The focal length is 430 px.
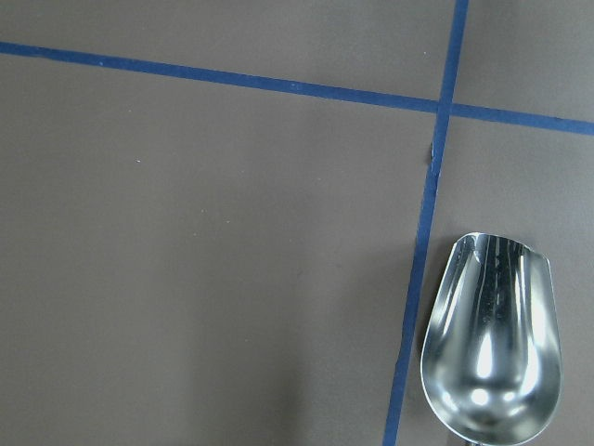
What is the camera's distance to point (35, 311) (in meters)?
0.363

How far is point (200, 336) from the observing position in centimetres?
35.3

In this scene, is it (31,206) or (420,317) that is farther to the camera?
(31,206)

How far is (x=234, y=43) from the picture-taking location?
0.353m

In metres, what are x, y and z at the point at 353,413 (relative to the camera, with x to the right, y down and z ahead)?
(0.044, 0.154, 0.345)

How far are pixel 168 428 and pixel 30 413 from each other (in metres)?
0.121

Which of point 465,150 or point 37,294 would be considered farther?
point 37,294

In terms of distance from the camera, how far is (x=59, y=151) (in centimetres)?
36.3

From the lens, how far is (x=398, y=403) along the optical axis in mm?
342

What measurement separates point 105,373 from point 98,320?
0.045m

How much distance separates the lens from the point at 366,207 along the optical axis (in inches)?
13.56

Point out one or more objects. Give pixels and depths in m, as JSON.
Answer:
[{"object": "metal scoop", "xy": [492, 348], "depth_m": 0.320}]

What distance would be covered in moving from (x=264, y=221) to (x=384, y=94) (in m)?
0.140

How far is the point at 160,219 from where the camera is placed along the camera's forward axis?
14.03 inches

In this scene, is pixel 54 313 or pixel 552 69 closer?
pixel 552 69

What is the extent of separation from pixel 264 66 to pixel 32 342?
0.995ft

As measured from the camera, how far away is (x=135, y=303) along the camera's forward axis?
35.7 cm

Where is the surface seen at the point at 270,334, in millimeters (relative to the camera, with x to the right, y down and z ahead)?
(-22, 92, 349)
